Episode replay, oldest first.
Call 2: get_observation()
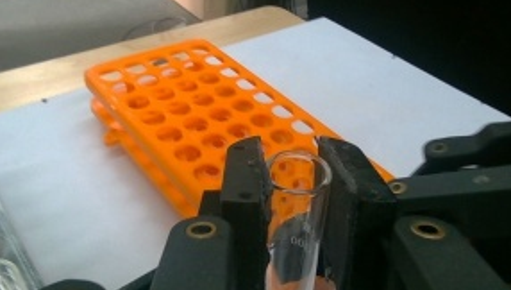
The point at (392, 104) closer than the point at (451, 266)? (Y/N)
N.
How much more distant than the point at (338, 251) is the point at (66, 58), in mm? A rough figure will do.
369 mm.
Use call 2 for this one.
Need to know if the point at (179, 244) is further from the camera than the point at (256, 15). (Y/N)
N.
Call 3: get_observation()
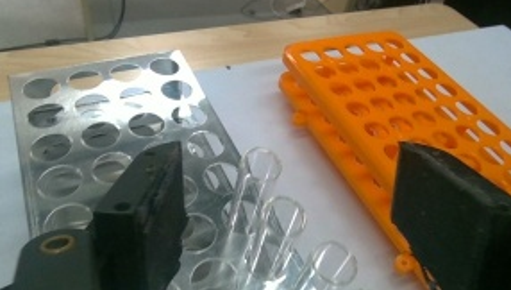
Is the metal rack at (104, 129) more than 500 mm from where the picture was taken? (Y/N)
N.
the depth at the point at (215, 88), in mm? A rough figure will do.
347 mm.
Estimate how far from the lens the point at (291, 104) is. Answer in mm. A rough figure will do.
327 mm.
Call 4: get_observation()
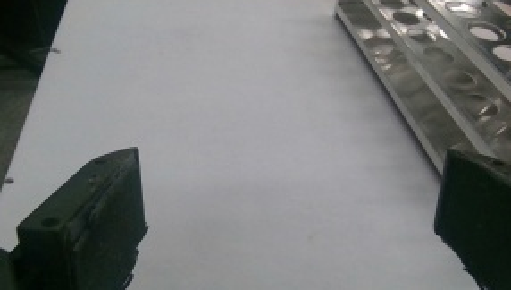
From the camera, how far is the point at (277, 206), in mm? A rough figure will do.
203 mm.
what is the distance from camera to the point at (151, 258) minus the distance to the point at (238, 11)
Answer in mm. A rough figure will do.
-174 mm.
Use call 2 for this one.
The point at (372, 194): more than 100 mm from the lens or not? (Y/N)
N.
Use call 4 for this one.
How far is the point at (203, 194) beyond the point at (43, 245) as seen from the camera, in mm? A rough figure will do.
140 mm.
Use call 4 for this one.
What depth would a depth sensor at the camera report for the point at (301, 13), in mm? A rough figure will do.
357 mm.
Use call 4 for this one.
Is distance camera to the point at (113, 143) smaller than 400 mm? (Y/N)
Y.
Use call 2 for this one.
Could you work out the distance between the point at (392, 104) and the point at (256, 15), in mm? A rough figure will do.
275 mm.
